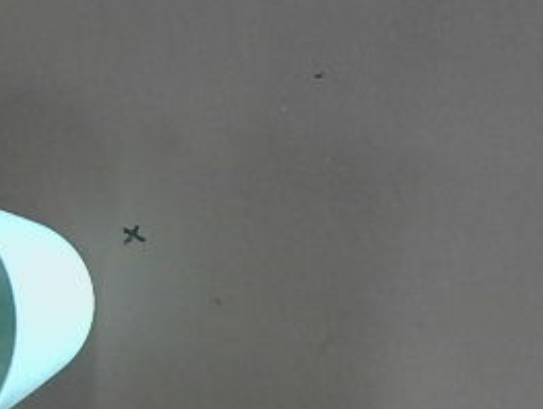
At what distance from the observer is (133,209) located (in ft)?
1.107

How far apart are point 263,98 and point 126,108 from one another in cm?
4.7

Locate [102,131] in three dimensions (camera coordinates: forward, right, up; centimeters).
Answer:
(34.0, -5.8, 2.5)

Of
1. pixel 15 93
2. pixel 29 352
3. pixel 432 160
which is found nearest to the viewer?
pixel 29 352

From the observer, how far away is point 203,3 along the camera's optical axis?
0.335m

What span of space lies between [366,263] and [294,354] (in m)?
0.040

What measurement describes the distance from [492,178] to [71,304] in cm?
14.3

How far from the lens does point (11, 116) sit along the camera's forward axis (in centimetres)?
34.6

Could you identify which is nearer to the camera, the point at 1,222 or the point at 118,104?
the point at 1,222

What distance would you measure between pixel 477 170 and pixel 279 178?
0.067 meters

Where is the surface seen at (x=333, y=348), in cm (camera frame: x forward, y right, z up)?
(32.4, 2.1, -4.9)

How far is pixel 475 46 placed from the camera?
31.8 centimetres

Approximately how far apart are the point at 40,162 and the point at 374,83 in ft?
0.391

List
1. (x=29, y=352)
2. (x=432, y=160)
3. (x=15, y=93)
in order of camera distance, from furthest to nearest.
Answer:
(x=15, y=93) > (x=432, y=160) > (x=29, y=352)

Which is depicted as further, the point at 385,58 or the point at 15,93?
the point at 15,93

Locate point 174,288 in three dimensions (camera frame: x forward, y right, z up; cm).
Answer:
(33.4, -3.3, -2.9)

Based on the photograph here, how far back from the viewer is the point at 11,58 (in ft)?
1.136

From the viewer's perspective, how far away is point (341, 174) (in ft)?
1.066

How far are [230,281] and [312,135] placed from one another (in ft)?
0.189

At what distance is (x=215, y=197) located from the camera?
0.333 meters

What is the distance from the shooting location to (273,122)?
0.330 m

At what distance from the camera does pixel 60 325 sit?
11.72 inches
